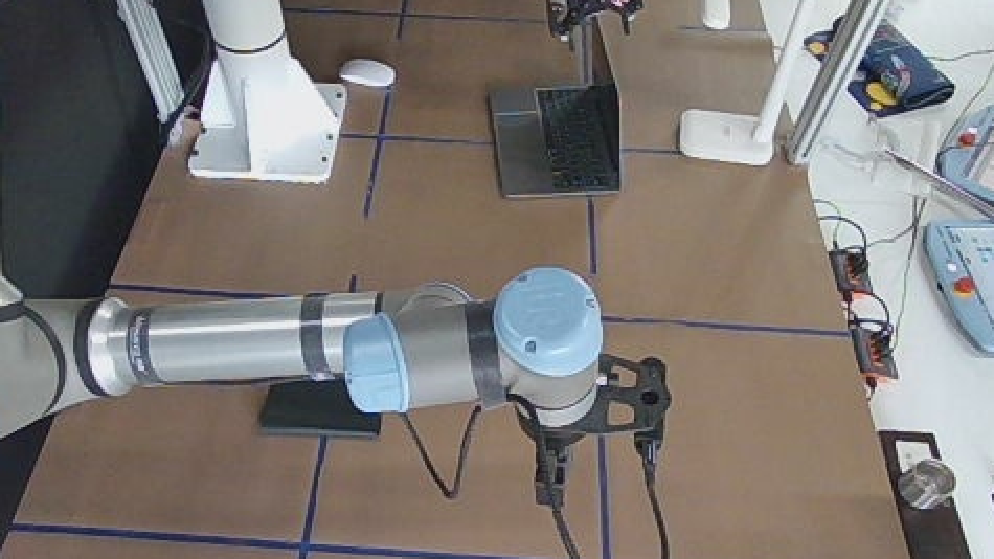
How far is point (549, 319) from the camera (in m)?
0.538
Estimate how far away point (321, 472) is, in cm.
108.6
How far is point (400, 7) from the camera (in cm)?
172.9
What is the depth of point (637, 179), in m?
1.417
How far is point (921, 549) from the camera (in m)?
1.052
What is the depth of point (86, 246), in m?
1.405
